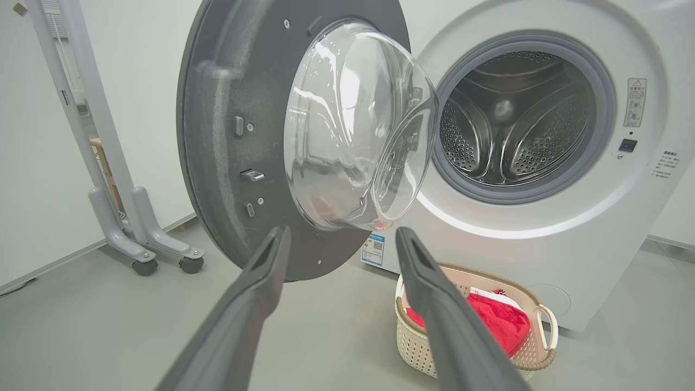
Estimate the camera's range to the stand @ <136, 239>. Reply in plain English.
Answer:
Close to 78.4 centimetres.
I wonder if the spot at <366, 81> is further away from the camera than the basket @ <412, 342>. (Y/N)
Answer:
N
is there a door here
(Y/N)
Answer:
Y
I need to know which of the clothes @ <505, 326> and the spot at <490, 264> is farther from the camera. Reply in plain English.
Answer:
Looks like the spot at <490, 264>.
